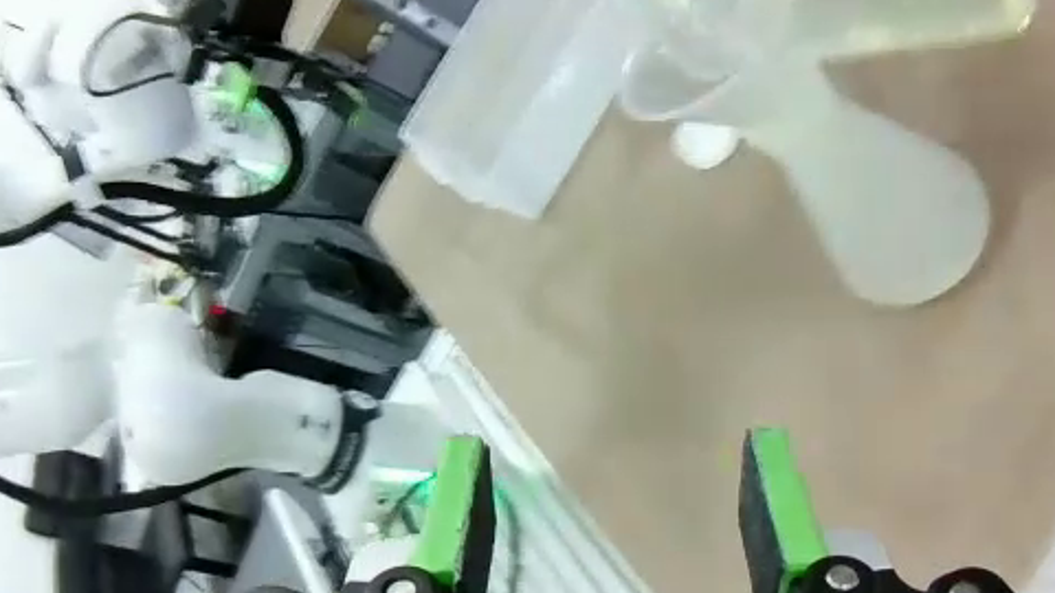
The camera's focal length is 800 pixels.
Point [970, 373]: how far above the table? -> Approx. 0.0 cm
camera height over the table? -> Approx. 42.6 cm
